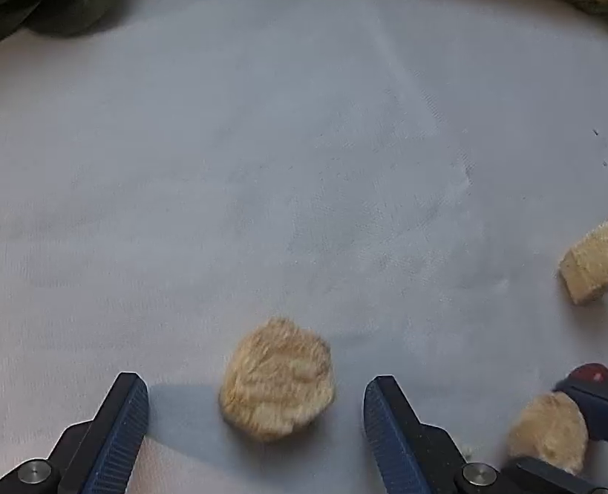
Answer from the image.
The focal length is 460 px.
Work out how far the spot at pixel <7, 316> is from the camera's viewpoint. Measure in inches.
It's roughly 4.6 inches from the lens.

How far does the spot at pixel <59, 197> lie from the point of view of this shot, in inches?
About 5.4 inches from the camera.

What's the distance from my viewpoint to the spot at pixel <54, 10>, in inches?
Roughly 6.8 inches from the viewpoint.

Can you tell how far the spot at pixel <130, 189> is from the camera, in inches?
It's about 5.6 inches away.

